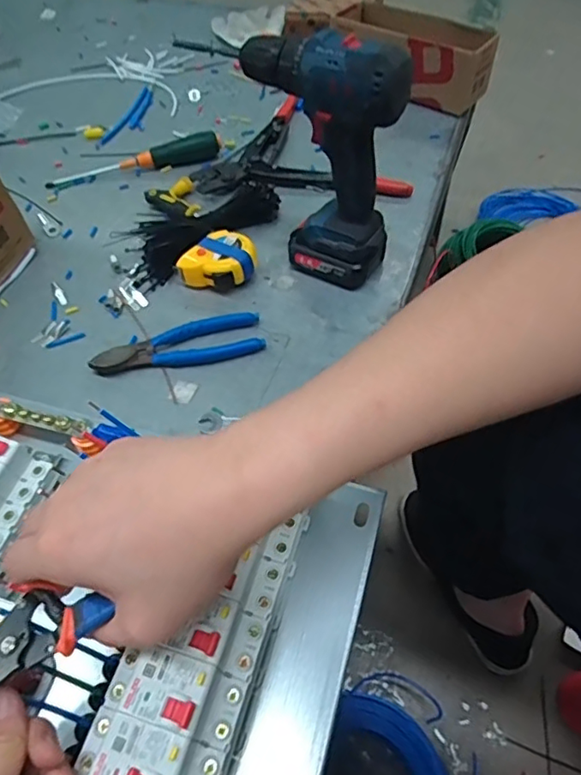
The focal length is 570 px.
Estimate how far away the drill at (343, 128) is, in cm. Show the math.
Opposite edges: (328, 28), (328, 282)
True span: about 24.9 cm
Apparent span = 282 - 28 = 254 px
Depth = focal length * true span / apparent span = 570 * 24.9 / 254 = 55.9 cm
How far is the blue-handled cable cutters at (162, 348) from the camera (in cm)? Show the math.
Opposite edges: (95, 373), (263, 339)
True span: about 16.6 cm
Apparent span = sqrt((263 - 95)^2 + (373 - 339)^2) = 171 px
Depth = focal length * true span / apparent span = 570 * 16.6 / 171 = 55.3 cm
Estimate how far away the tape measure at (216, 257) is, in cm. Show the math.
Opposite edges: (176, 263), (257, 263)
True span: about 8.7 cm
Apparent span = 257 - 176 = 81 px
Depth = focal length * true span / apparent span = 570 * 8.7 / 81 = 61.2 cm
